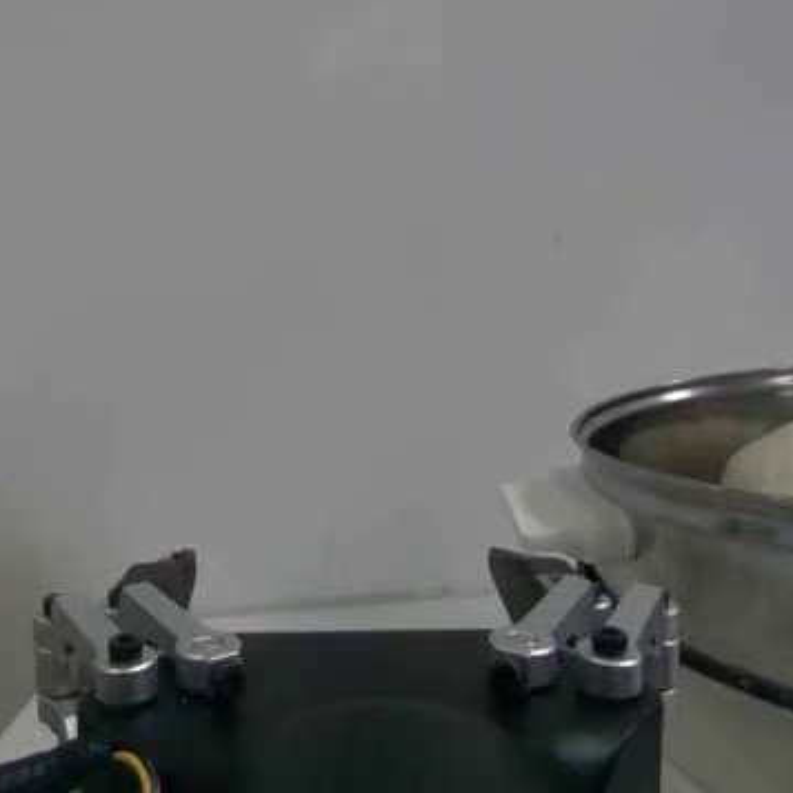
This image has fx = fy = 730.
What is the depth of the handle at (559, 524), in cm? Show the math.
True span ≈ 4.2 cm
Edges: (520, 537), (617, 506)
Span in the image = √((617 - 520)² + (537 - 506)²) = 102 px
Distance from the camera = focal length · true span / span in the image = 730 · 4.2 / 102 = 30.1 cm
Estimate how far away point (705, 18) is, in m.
0.608
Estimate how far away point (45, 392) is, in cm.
69.5
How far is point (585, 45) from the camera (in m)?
0.618
